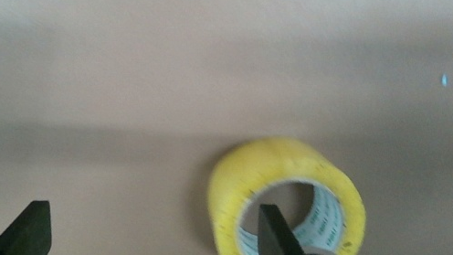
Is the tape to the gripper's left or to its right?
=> right
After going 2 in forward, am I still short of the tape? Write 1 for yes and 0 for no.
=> 1
